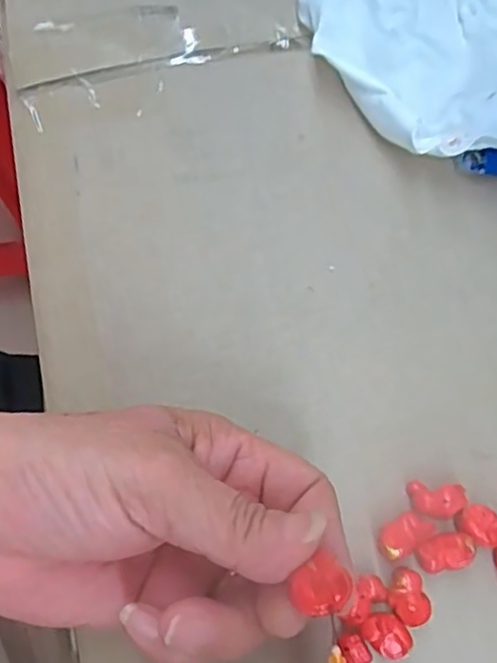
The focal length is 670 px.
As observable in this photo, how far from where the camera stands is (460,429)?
0.878 feet

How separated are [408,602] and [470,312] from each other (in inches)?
4.70

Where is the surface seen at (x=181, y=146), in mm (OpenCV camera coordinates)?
(-29, -78, 293)

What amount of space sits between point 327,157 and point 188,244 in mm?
71

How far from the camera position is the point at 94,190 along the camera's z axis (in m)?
0.293

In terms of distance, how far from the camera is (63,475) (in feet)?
0.594

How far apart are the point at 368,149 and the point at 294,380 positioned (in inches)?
4.13

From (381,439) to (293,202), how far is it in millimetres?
105

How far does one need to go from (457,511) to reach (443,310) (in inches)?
3.26

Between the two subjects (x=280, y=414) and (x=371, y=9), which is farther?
(x=371, y=9)

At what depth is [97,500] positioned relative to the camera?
7.13 inches

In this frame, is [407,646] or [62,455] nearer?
[62,455]

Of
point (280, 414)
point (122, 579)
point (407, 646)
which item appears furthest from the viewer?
point (280, 414)

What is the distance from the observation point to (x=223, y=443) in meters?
0.213

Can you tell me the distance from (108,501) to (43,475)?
0.064 ft

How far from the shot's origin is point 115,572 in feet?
0.685

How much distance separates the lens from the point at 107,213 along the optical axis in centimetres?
28.8

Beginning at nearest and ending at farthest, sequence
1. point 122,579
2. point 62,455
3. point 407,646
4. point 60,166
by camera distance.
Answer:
point 62,455, point 122,579, point 407,646, point 60,166

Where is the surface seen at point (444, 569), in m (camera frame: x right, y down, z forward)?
(0.073, 0.089, 0.244)

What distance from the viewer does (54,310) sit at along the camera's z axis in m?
0.279

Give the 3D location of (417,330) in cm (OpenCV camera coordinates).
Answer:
(6.9, 0.1, 27.9)

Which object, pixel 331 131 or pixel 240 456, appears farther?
pixel 331 131

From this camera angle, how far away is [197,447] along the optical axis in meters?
0.207
